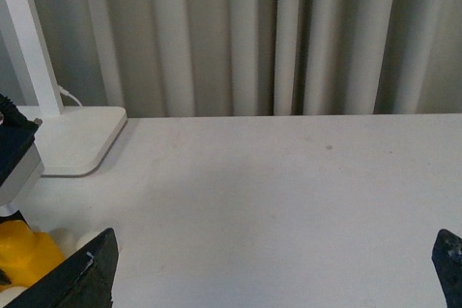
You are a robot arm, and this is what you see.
* **the lamp stand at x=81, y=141 left/right from fingers:** 19.8 centimeters left.
* **the lamp stand along-axis offset from fingertips:** 33.5 centimeters.
